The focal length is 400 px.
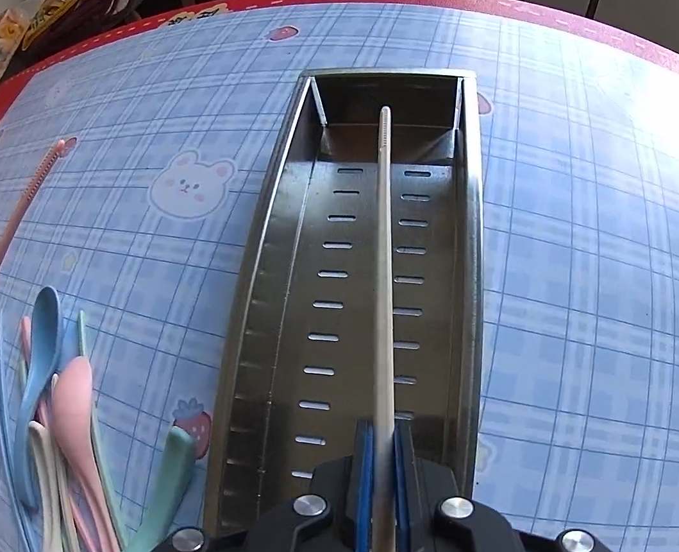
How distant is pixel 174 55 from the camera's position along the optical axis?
1.067 feet

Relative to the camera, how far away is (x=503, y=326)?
0.172m

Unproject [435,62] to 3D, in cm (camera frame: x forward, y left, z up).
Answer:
(25.4, -6.5, 15.9)

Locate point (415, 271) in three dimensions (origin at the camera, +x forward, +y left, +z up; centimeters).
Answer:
(18.8, -3.6, 0.2)

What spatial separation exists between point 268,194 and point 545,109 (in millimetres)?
189

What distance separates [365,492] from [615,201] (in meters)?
0.211

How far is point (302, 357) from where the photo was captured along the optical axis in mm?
181

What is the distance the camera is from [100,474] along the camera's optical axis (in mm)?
171

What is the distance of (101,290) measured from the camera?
0.733 ft

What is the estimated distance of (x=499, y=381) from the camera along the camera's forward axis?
6.37 inches

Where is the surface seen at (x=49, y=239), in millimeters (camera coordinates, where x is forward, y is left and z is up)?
(257, 237, 39)

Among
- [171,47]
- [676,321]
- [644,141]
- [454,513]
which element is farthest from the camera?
[171,47]

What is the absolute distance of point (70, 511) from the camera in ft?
0.533

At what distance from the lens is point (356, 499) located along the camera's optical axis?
7.8 cm

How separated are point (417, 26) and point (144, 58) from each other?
278 millimetres

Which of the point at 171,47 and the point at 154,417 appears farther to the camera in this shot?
the point at 171,47

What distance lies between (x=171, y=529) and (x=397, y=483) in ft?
0.481

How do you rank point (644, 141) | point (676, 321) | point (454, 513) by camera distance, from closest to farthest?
point (454, 513) < point (676, 321) < point (644, 141)

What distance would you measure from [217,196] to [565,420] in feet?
0.743

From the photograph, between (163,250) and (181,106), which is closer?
(163,250)

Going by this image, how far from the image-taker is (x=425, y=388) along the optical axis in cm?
16.5

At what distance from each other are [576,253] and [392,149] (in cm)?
11.8

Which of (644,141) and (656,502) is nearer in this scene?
(656,502)
